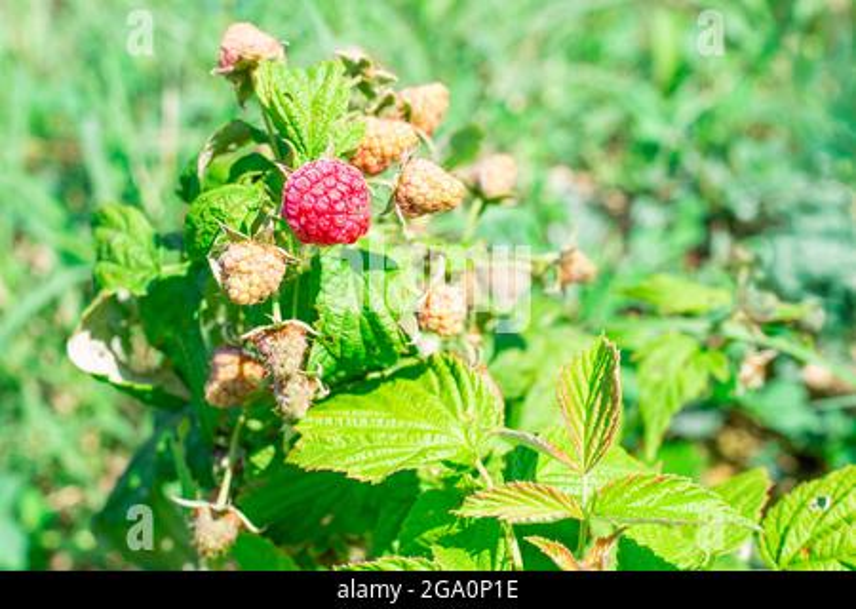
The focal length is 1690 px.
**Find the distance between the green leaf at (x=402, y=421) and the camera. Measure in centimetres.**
I'd estimate 37.2 cm.

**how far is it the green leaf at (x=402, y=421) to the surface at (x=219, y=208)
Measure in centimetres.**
They're about 6.2 cm apart.

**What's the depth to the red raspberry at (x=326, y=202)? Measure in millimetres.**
Maybe 340 mm.

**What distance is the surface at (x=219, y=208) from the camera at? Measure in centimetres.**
Around 35.7 cm.

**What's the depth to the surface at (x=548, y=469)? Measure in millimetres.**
I'd estimate 376 mm.

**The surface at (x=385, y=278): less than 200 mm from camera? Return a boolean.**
False

